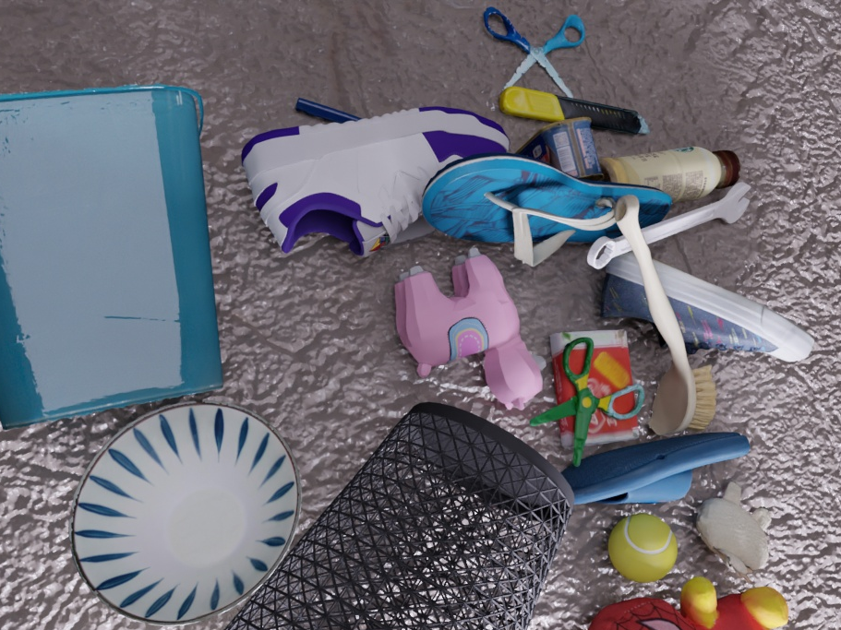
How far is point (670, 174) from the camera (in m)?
0.865
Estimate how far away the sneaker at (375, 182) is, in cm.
75.8
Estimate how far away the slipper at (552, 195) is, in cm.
78.8
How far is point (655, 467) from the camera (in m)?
0.784
